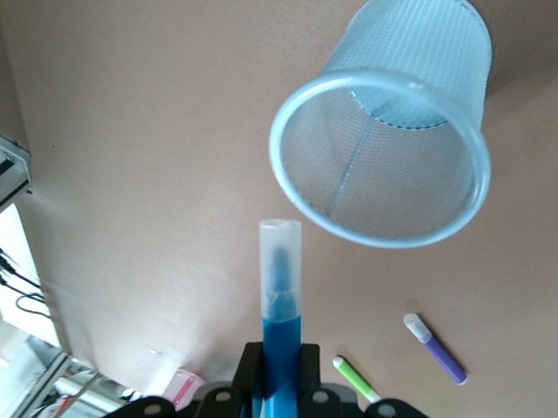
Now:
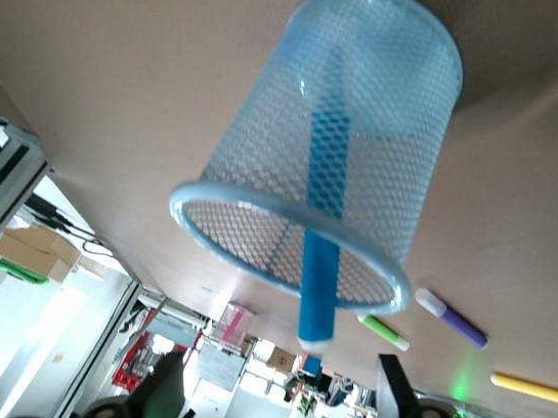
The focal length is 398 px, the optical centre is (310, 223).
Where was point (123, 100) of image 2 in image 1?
[155, 101]
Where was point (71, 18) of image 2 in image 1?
[137, 13]
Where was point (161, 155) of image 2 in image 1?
[171, 165]
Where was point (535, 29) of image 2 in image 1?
[551, 24]
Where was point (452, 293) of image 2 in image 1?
[439, 318]
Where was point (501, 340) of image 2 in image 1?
[480, 377]
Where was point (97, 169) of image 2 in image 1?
[85, 189]
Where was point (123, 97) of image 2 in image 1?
[156, 98]
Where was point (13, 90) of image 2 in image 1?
[28, 93]
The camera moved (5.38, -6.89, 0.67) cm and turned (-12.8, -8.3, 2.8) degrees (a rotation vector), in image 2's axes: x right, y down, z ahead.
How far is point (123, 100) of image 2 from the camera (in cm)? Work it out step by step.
In image 1: (155, 101)
Lens distortion: small
Corrected for the turn = (155, 101) rotated by (12.8, 8.3, -2.8) degrees = (199, 11)
Shift in y = 11 - 100 = -89 px
Pixels from centre = 11 - 223 = -212 px
Depth = (focal length * move down - pixels from centre * move ahead) / shift = (398 * (-6.89) - (-212) * 0.67) / (-89) = (-2742.22 - (-142.04)) / (-89) = -2600.18 / (-89) = 29.2 cm
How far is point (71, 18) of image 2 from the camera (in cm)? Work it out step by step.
In image 1: (137, 13)
Lens distortion: small
Corrected for the turn = (137, 13) rotated by (12.8, 8.3, -2.8) degrees = (168, -92)
Shift in y = -92 - 18 = -110 px
Pixels from centre = -92 - 223 = -315 px
Depth = (focal length * move down - pixels from centre * move ahead) / shift = (398 * (-6.89) - (-315) * 0.67) / (-110) = (-2742.22 - (-211.05)) / (-110) = -2531.17 / (-110) = 23.0 cm
